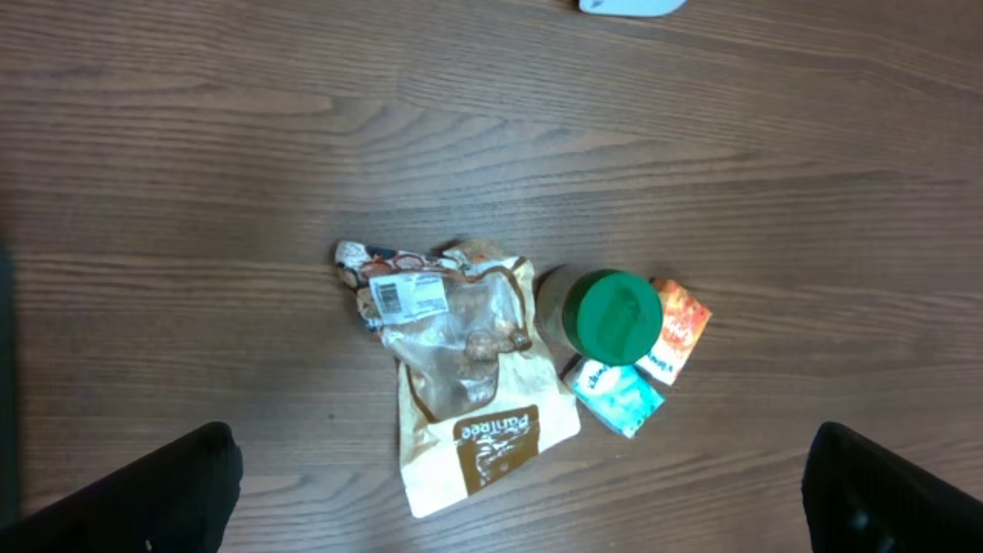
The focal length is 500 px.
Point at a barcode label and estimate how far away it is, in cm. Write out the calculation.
Position in the image: (407, 292)
Edges: (376, 303), (442, 289)
Size in the image = sqrt((442 - 376)^2 + (303 - 289)^2) = 67 px
Physical size: about 4.7 cm
Depth = focal length * physical size / size in the image = 500 * 4.7 / 67 = 35.1 cm
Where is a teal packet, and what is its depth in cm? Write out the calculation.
Position in the image: (622, 400)
Edges: (592, 412), (634, 370)
Size in the image = sqrt((634 - 592)^2 + (412 - 370)^2) = 59 px
Physical size: about 4.9 cm
Depth = focal length * physical size / size in the image = 500 * 4.9 / 59 = 41.5 cm
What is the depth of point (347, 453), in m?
0.388
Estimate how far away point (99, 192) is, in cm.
33.2
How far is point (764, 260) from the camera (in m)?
0.467
